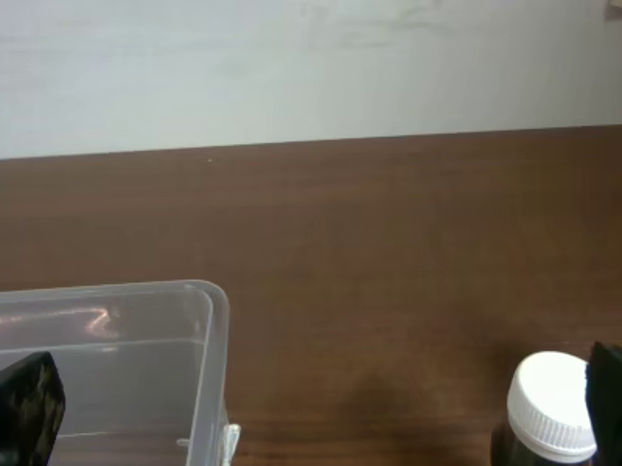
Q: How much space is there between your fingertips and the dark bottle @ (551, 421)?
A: Around 11.7 cm, I'd say.
